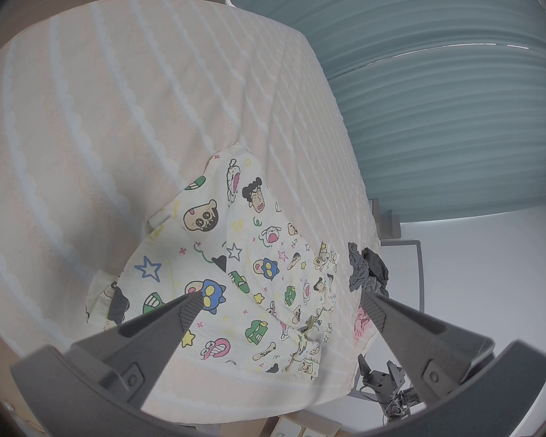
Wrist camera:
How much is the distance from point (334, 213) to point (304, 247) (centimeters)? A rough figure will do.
29 cm.
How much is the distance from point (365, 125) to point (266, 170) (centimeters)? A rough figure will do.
131 cm.
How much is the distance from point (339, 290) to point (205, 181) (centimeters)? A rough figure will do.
63 cm.
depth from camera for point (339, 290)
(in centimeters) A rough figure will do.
62 cm.
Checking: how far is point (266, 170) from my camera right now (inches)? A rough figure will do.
13 in.
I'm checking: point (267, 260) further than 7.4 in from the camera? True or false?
True.
